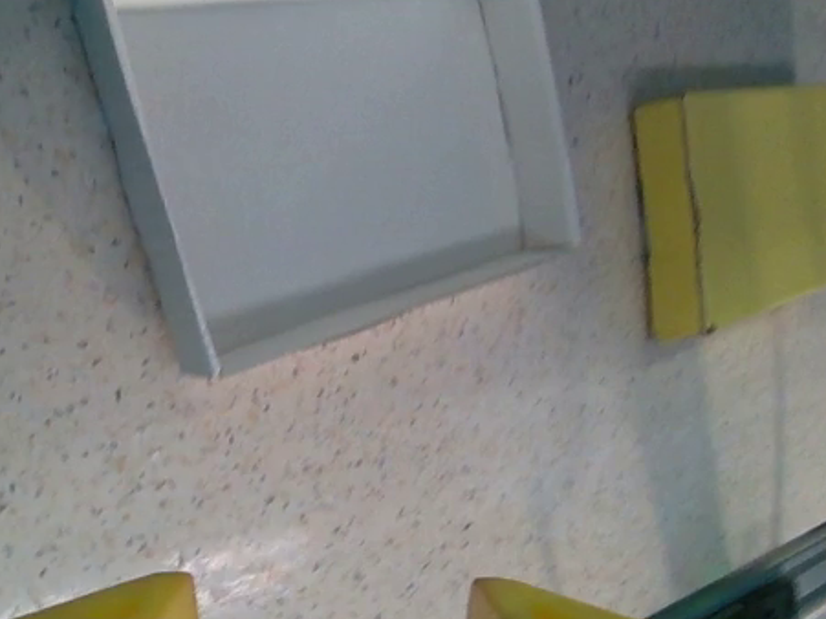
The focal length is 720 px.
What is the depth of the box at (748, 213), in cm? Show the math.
True size ≈ 13.0 cm
Edge pixels: (738, 90), (756, 311)
Size in pixels = √((756 − 738)² + (311 − 90)²) = 222 px
Depth = focal length × true size / size in pixels = 720 × 13.0 / 222 = 42.2 cm
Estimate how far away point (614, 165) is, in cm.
40.0
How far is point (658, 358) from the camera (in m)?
0.435
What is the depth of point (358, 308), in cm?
30.2
